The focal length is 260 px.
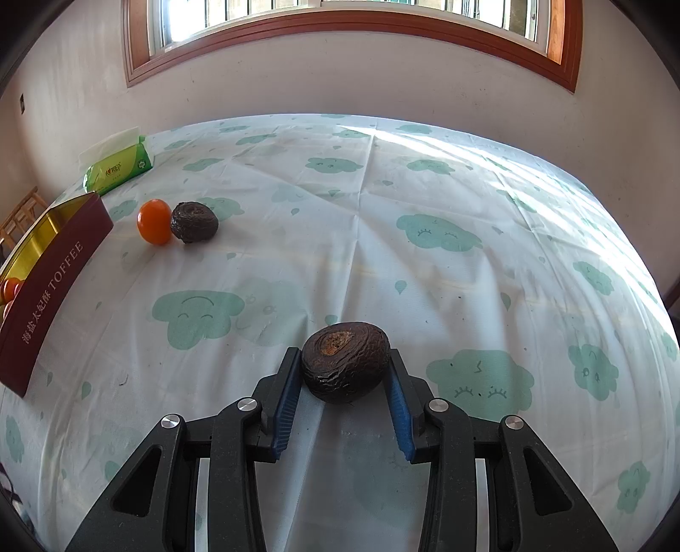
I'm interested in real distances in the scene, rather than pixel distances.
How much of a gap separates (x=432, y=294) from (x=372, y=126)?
1.214ft

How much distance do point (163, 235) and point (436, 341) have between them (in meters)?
0.217

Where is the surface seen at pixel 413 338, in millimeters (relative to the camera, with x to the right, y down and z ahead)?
(39, 27, 136)

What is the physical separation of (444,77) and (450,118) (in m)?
0.123

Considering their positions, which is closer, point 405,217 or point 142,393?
point 142,393

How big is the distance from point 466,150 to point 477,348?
1.166 feet

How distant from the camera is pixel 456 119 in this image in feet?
1.820

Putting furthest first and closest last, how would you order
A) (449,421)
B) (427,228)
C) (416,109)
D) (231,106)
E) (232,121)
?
(231,106) > (416,109) > (232,121) > (427,228) > (449,421)

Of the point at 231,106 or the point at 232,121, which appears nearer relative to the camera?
the point at 232,121

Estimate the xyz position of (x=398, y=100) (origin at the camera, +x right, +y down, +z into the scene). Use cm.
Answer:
(15.5, -49.9, 55.7)

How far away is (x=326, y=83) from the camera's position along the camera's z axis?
554mm

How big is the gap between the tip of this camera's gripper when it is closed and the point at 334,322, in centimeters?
2.2

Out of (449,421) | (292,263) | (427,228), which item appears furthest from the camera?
(427,228)

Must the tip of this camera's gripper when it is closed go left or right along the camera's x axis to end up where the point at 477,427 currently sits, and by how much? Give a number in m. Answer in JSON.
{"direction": "right", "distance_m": 0.044}

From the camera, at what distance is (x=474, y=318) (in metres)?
0.144

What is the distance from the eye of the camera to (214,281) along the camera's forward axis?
0.530 feet

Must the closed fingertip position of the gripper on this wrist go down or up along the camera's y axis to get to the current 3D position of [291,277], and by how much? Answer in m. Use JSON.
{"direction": "up", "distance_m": 0.043}

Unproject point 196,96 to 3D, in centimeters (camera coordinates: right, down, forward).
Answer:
(-48.1, -64.0, 60.1)

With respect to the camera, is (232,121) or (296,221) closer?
(296,221)

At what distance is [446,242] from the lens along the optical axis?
0.616 feet

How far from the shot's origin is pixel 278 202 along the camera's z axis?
22.2cm

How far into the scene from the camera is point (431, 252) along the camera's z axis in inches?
7.08

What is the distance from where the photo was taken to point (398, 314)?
14.6 cm

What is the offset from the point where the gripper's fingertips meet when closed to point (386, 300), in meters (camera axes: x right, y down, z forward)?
(0.026, -0.029, 0.023)

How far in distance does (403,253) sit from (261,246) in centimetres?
10.1

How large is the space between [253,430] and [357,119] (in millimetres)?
508

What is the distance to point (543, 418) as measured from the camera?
0.329 ft
